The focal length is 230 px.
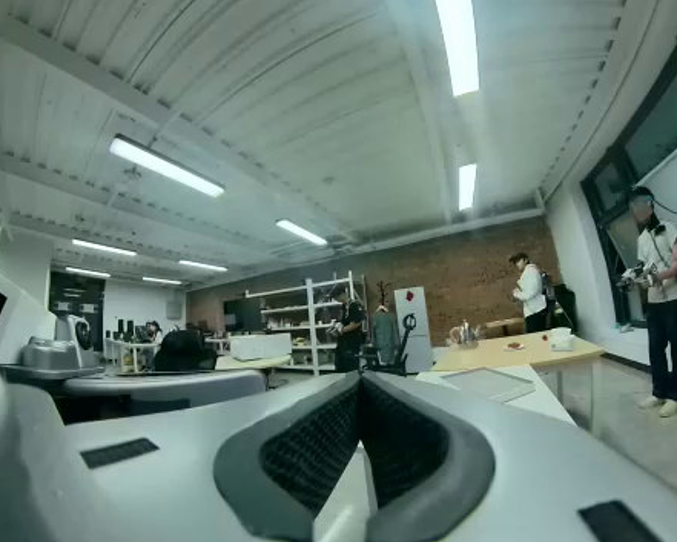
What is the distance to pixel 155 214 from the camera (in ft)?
10.019

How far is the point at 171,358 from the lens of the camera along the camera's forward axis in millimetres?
1323

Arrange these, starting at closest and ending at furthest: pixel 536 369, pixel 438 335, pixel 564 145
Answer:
pixel 536 369, pixel 564 145, pixel 438 335

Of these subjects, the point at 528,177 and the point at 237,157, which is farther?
the point at 528,177

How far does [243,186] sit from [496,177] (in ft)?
11.700

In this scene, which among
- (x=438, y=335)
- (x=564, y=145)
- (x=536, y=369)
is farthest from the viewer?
(x=438, y=335)

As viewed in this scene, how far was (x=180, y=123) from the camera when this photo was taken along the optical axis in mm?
1627

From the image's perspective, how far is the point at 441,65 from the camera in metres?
1.285

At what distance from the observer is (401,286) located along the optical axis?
446.2 cm

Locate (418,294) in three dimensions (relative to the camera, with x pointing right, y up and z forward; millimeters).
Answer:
(1336, -396, 3745)

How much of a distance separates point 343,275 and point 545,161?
4.258 metres

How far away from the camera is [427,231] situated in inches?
157.30

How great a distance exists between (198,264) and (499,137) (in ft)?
19.113

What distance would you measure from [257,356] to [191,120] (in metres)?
2.381

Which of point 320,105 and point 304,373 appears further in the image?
point 304,373

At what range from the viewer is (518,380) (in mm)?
725

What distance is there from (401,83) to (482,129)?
1.115 m

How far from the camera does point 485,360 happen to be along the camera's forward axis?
1226mm

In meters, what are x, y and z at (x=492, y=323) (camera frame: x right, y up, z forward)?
(2.342, -0.832, 3.087)

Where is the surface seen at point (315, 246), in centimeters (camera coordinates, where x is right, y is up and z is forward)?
(-50.5, 53.2, 503.3)

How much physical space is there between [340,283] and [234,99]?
3453 mm

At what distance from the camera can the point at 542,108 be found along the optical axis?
4.878 ft

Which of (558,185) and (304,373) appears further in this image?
(304,373)
